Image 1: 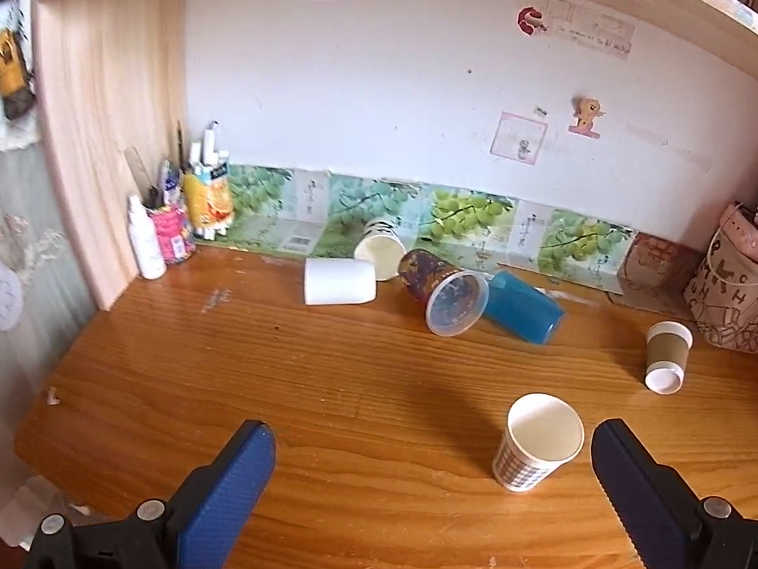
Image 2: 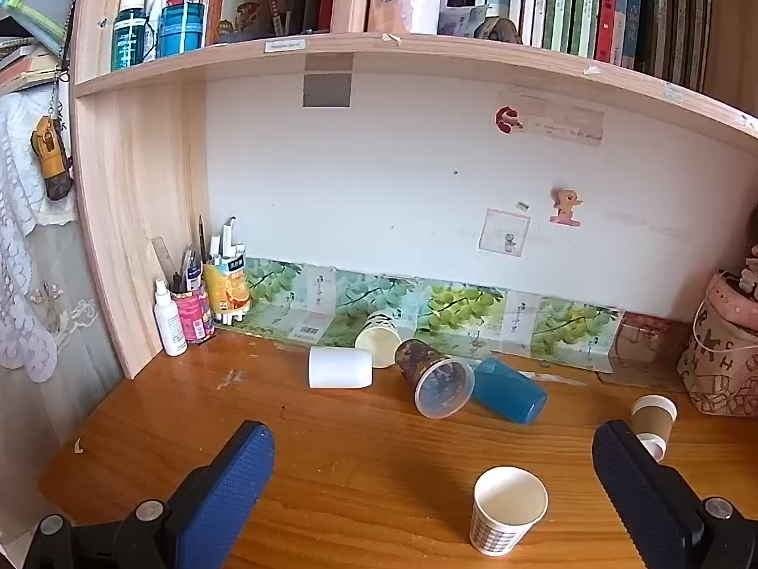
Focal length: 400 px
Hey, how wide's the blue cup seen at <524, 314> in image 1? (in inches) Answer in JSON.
{"value_in": 2.6}

